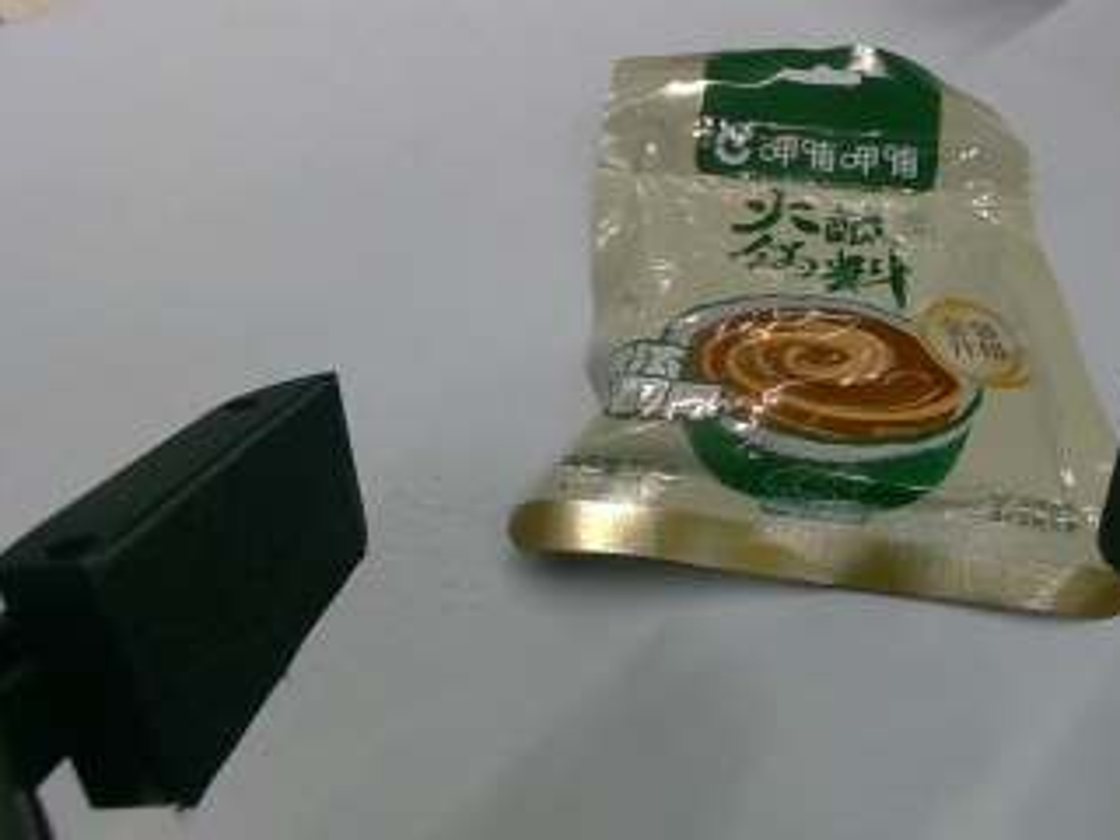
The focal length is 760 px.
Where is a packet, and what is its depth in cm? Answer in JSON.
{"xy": [852, 439], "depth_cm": 15.4}
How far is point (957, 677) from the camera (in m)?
0.139
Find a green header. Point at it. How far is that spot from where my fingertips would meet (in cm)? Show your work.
Where the fingertips would meet: pixel (748, 463), depth ≈ 11.2 cm
Green header: pixel (817, 113), depth ≈ 23.0 cm
Ahead = object depth - fingertip depth = 23.0 - 11.2 = 11.8 cm
Right of the fingertips ≈ 3.2 cm
Down from the fingertips ≈ -9.9 cm
Total distance = √(ahead² + right² + down²) = √(11.8² + 3.2² + (-9.9)²) = 15.7 cm
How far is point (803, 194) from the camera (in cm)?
22.2
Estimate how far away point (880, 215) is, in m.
0.216
